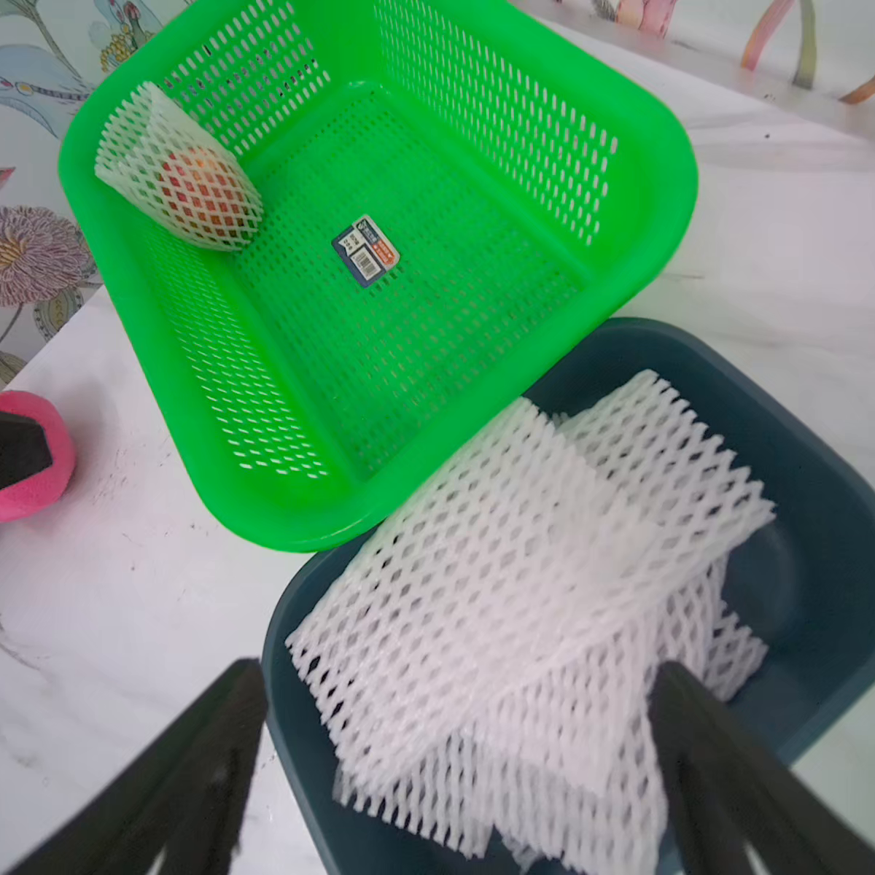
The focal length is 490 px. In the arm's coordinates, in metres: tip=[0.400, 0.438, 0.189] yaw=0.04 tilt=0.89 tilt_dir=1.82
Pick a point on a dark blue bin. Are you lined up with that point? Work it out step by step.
Dark blue bin: pixel (819, 575)
Going straight down, the gripper lands at: (516, 675)
Gap right in the image ≈ 0.125 m
Gap up in the image ≈ 0.037 m
Image right, in the arm's axes = (cos(yaw), sin(yaw)) = (cos(0.04), sin(0.04)) = (0.999, 0.040)
Image up, in the arm's axes = (-sin(yaw), cos(yaw)) = (-0.040, 0.999)
Move = gap right × image right + gap up × image up = 0.125 × (0.999, 0.040) + 0.037 × (-0.040, 0.999) = (0.123, 0.042) m
New position = tip + move = (0.400, 0.438) + (0.123, 0.042) = (0.523, 0.480) m
Length of the move = √(0.123² + 0.042²) = 0.130 m
Lined up (within 0.02 m)? 0.130 ≥ 0.02, so no
